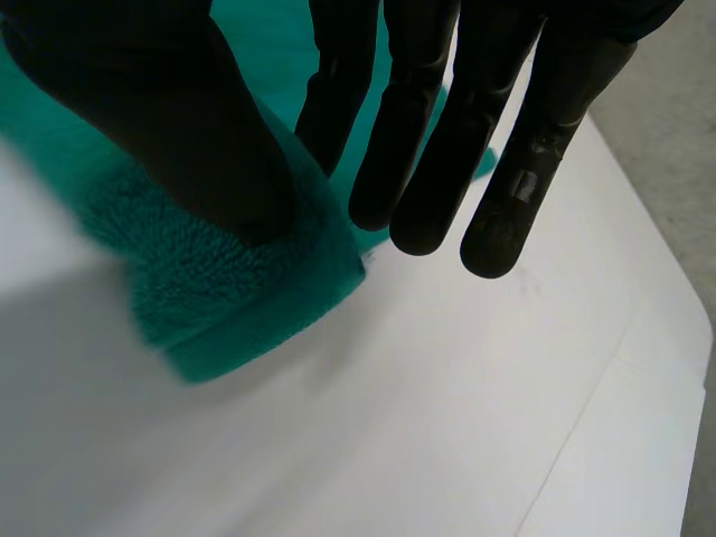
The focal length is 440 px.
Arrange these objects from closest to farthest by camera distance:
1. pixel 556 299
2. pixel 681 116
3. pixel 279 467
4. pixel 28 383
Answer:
1. pixel 28 383
2. pixel 279 467
3. pixel 556 299
4. pixel 681 116

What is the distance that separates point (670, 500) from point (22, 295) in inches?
17.56

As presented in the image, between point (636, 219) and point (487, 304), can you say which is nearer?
point (487, 304)

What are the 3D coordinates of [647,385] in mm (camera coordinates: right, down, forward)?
(264, 108, 393)

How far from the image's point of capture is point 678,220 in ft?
1.919

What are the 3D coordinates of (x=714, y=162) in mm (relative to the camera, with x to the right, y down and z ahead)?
(446, -126, 540)

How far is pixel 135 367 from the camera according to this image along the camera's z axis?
0.158 meters

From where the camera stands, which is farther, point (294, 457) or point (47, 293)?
point (294, 457)

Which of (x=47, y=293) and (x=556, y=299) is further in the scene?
(x=556, y=299)

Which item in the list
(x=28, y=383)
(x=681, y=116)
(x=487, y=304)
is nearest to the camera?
(x=28, y=383)

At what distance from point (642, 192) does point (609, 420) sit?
40.1cm

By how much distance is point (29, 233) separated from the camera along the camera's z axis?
15.3 cm

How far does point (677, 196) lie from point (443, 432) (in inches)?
21.41

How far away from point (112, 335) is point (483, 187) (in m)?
0.282

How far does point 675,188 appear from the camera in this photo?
0.576 metres

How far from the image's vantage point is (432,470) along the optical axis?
0.218 metres

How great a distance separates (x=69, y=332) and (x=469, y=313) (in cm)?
21.5

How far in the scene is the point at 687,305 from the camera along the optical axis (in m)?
0.555

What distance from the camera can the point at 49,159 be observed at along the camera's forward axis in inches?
6.45

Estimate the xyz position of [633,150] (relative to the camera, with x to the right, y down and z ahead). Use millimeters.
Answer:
(379, -155, 591)

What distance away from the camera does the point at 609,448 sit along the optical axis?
31.8 centimetres

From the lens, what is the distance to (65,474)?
0.136m
